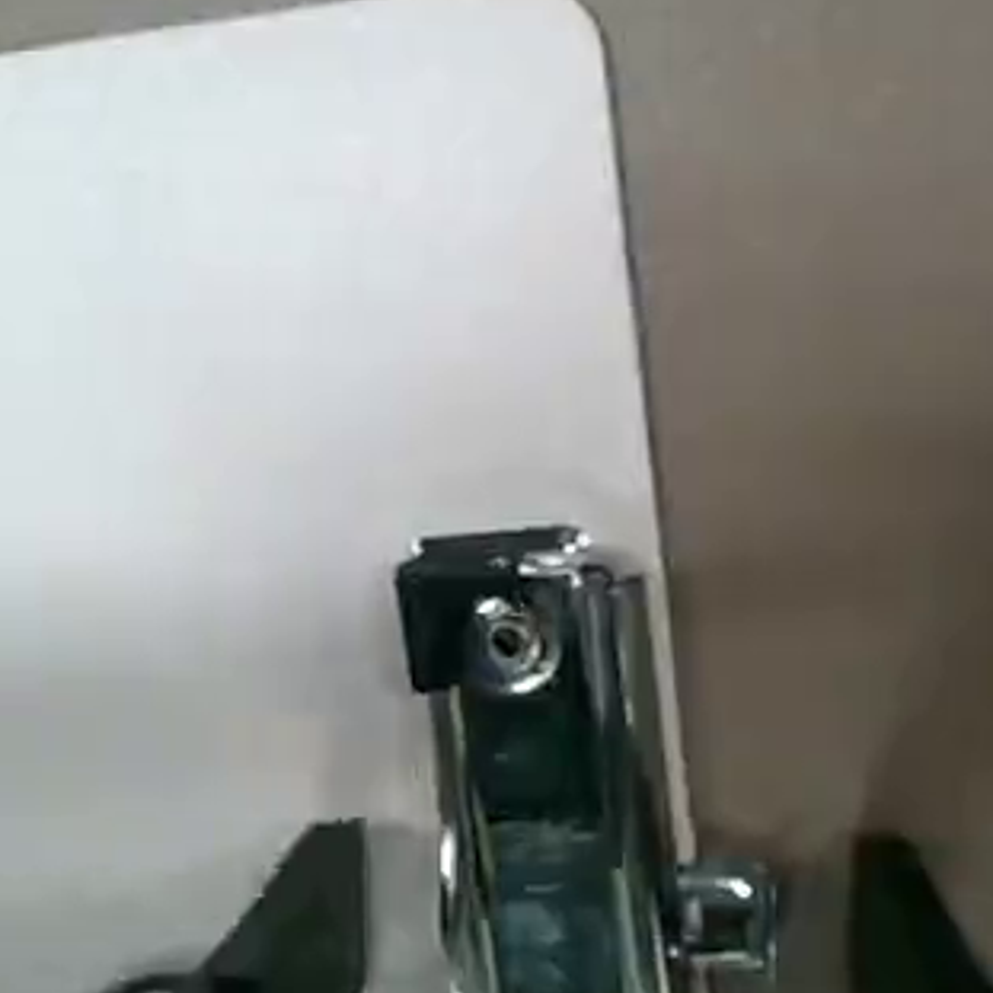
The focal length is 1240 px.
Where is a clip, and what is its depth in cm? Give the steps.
Pixel: (563, 873)
Endpoints: (438, 898), (742, 858)
Apparent span = √((742 - 438)² + (898 - 858)²) = 307 px
Physical span ≈ 3.6 cm
Distance from the camera = focal length · physical span / apparent span = 1240 · 3.6 / 307 = 14.5 cm
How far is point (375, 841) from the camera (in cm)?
15.5
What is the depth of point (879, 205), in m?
0.14
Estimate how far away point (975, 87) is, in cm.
13.5
